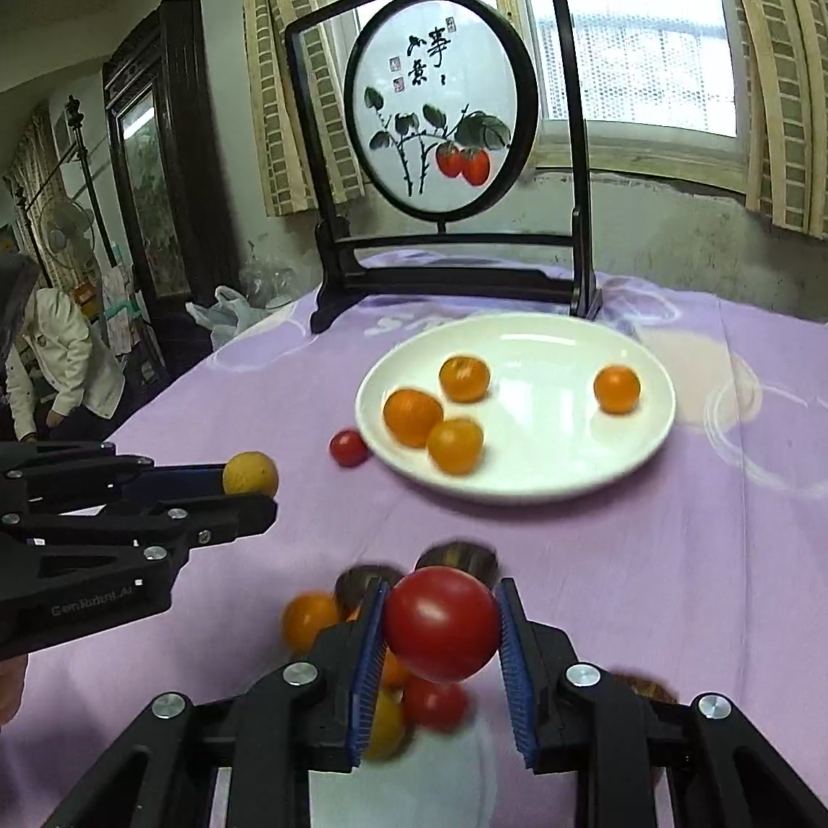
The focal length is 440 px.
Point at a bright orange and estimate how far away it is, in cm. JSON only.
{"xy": [414, 412], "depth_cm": 31.8}
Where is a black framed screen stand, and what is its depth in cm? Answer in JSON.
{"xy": [482, 148], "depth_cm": 35.5}
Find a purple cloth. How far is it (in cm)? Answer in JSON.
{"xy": [794, 561], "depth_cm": 21.2}
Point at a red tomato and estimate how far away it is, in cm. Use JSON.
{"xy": [442, 620], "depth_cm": 9.8}
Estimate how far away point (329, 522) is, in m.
0.30
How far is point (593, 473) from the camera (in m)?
0.29
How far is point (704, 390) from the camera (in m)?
0.34
